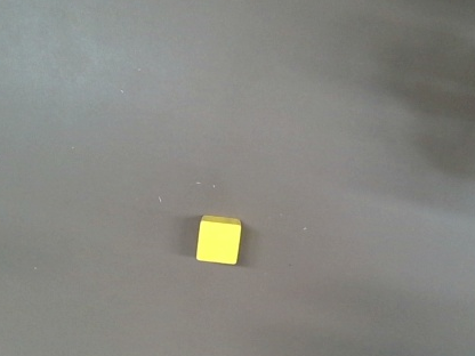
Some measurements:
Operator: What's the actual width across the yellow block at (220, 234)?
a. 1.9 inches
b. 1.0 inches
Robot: a
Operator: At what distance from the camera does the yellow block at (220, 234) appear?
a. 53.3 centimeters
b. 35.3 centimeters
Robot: a
